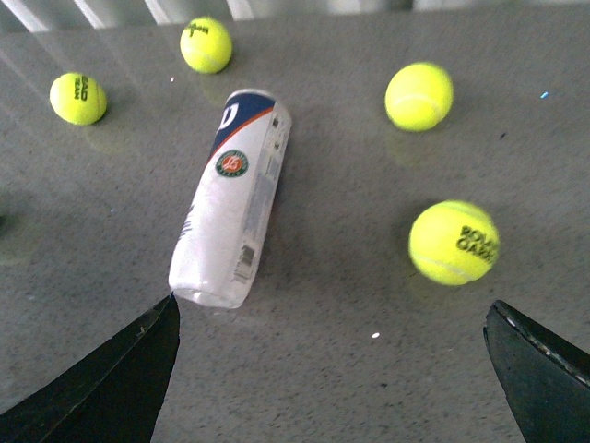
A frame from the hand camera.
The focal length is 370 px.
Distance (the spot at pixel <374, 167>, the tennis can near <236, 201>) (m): 0.159
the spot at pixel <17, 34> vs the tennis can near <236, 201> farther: spot at pixel <17, 34>
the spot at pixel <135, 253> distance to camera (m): 0.400
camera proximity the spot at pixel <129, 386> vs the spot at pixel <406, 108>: spot at pixel <129, 386>
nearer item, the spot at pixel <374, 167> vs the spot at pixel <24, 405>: spot at pixel <24, 405>
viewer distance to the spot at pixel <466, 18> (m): 0.480
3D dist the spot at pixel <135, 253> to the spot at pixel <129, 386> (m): 0.352
